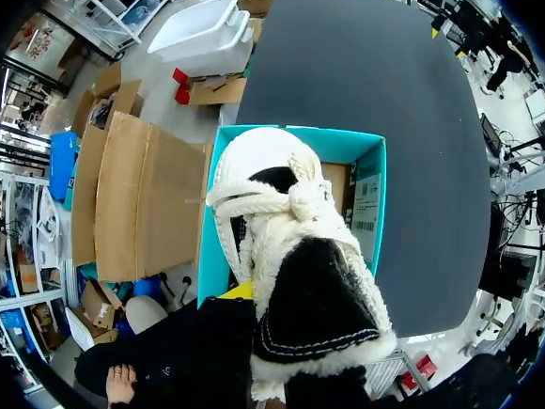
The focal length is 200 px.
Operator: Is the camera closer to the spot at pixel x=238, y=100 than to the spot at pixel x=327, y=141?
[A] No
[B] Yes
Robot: [A] No
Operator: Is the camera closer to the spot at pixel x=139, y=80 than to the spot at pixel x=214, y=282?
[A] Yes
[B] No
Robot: [B] No
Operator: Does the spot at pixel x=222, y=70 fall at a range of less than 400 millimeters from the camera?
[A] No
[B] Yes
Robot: [A] No
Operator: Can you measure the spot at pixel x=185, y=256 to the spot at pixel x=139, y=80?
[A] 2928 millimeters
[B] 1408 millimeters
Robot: [B] 1408 millimeters
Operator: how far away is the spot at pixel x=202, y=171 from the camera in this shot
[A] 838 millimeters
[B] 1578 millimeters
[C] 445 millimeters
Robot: [A] 838 millimeters
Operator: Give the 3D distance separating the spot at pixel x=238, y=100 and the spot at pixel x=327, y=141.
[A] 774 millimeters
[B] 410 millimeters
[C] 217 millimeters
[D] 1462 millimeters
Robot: [A] 774 millimeters
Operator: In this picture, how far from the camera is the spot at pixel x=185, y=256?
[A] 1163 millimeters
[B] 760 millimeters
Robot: [B] 760 millimeters
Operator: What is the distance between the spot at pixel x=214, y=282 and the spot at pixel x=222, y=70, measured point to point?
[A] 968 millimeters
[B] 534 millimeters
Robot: [A] 968 millimeters
